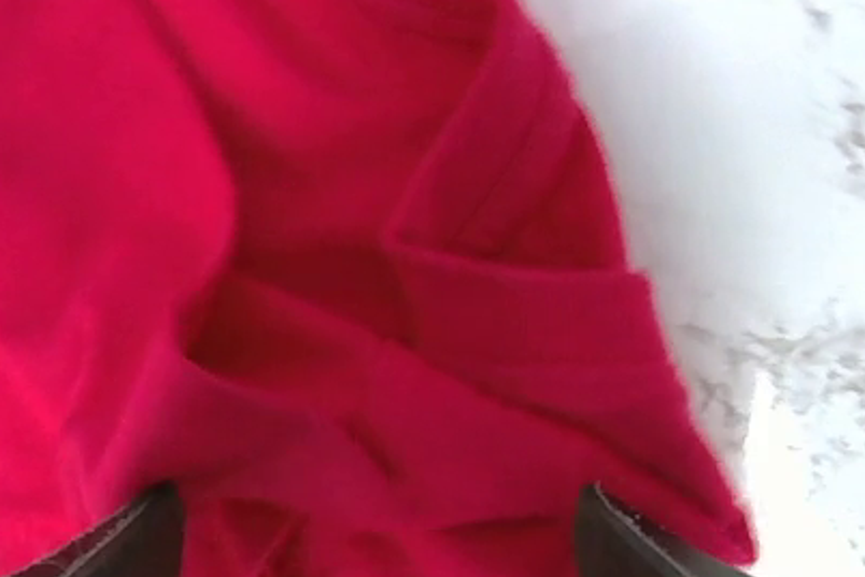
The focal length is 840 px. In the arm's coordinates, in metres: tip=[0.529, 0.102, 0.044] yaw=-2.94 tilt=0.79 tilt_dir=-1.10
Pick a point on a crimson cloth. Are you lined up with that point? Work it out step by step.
Crimson cloth: pixel (119, 184)
Spot straight below the gripper: (388, 500)
Offset right in the image ≈ -0.056 m
Offset up in the image ≈ 0.060 m
Image right, in the arm's axes = (cos(yaw), sin(yaw)) = (cos(-2.94), sin(-2.94)) = (-0.980, -0.200)
Image up, in the arm's axes = (-sin(yaw), cos(yaw)) = (0.200, -0.980)
Move = offset right · image right + offset up · image up = -0.056 · (-0.980, -0.200) + 0.060 · (0.200, -0.980) = (0.067, -0.048) m
Goal = tip + move = (0.529, 0.102) + (0.067, -0.048) = (0.596, 0.054) m
Length of the move = √(0.067² + (-0.048)²) = 0.082 m
Lined up (within 0.02 m)? 0.082 ≥ 0.02, so no
